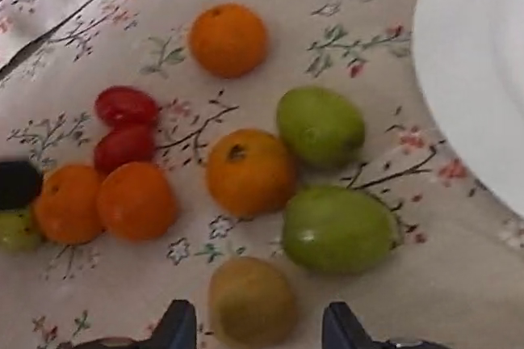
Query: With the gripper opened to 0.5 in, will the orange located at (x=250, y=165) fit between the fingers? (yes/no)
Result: no
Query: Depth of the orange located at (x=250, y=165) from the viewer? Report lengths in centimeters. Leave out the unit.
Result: 20.1
